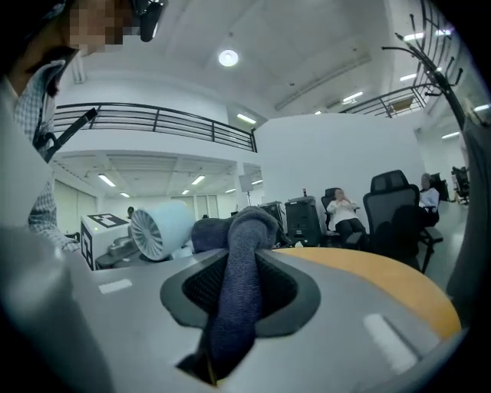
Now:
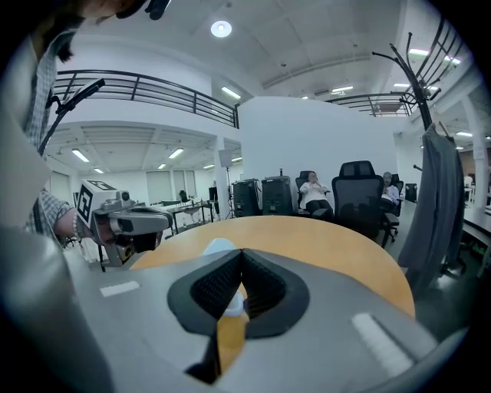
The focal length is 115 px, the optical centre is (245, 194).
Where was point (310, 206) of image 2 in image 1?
[340, 227]
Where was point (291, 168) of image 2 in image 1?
[314, 186]
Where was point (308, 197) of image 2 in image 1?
[336, 217]
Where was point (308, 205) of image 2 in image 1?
[337, 226]
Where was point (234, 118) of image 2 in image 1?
[252, 143]
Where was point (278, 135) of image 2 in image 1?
[297, 154]
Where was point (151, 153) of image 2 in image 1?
[175, 180]
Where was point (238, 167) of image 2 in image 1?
[259, 190]
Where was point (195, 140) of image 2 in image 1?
[216, 167]
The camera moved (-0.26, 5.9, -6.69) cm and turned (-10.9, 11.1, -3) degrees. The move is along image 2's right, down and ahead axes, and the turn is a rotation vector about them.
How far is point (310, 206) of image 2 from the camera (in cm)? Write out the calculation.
Same point in image 1: (340, 227)
Lens distortion: too large to triangulate
Depth ≈ 172.7 cm
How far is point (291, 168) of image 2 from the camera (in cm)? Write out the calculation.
Same point in image 1: (314, 186)
Lens distortion: too large to triangulate
Depth ≈ 238.1 cm
